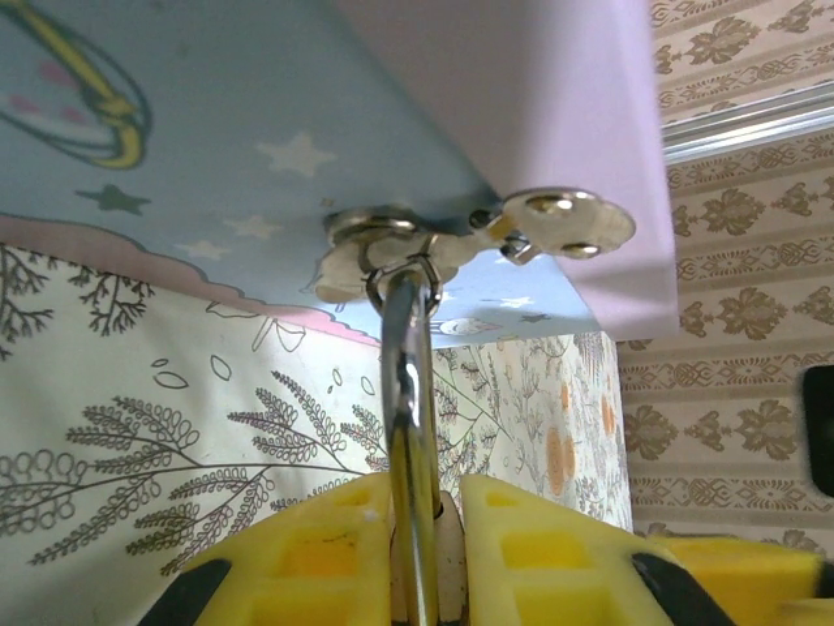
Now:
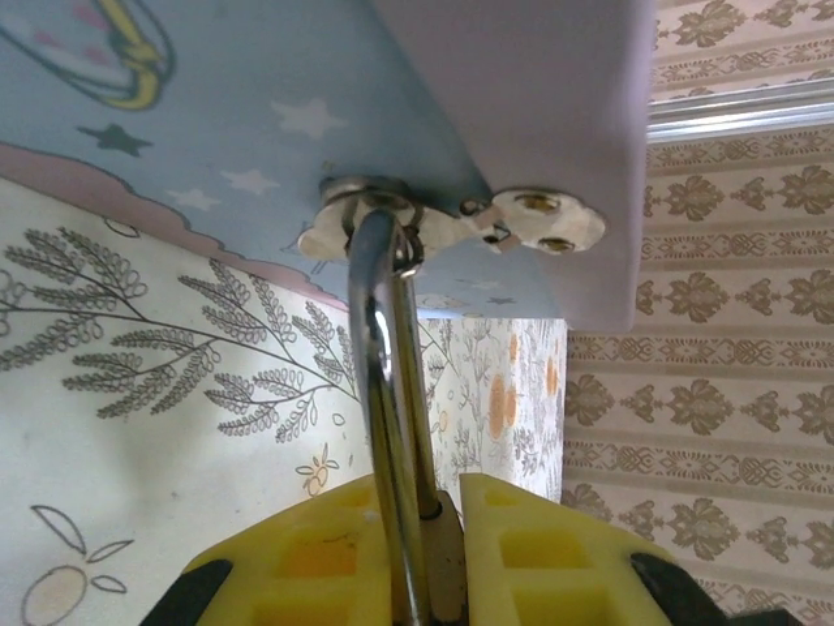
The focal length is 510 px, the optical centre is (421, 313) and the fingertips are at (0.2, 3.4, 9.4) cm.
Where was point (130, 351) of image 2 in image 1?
[188, 501]
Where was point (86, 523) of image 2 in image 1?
out of view
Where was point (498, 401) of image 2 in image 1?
[555, 455]
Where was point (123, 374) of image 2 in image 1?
[182, 526]
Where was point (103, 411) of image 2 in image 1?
[166, 568]
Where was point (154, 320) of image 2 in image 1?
[208, 464]
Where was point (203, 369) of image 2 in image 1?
[259, 499]
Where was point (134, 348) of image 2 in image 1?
[192, 497]
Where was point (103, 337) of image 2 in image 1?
[161, 493]
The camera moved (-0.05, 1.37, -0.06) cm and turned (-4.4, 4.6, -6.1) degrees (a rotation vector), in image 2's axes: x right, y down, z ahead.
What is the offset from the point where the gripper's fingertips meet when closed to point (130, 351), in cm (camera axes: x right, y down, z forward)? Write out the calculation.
Same point in image 1: (188, 501)
Lens distortion: small
Without the rotation = (188, 501) rotated by (4.4, -4.6, 6.1) degrees = (126, 436)
Disparity in y = 436 - 351 = 85 px
Pixels from centre = 436 - 313 = 123 px
Depth = (focal length × move down - pixels from centre × move ahead) / disparity = (510 × 1.37 - 123 × (-0.06)) / 85 = (698.7 - (-7.38)) / 85 = 706.08 / 85 = 8.3 cm
Right of the camera = (x - centre x) × depth / focal length = (130 - 421) × 8.3 / 510 = -4.7 cm
Down from the camera = (y - centre y) × depth / focal length = (351 - 313) × 8.3 / 510 = 0.6 cm
Offset = (right, down, depth) - fingertips = (-4.7, 0.6, 8.3) - (0.2, 3.4, 9.4) = (-4.9, -2.8, -1.1) cm
If I closed now, would that point be between the fingertips? no
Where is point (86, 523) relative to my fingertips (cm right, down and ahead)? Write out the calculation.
Same point in image 1: out of view, so can't triangulate
Depth ≈ 7.5 cm
Right of the camera = (x - centre x) × depth / focal length = (86 - 421) × 7.5 / 510 = -4.9 cm
Down from the camera = (y - centre y) × depth / focal length = (523 - 313) × 7.5 / 510 = 3.1 cm
Offset = (right, down, depth) - fingertips = (-4.9, 3.1, 7.5) - (0.2, 3.4, 9.4) = (-5.1, -0.3, -1.9) cm
If I closed now, would that point be between the fingertips? no
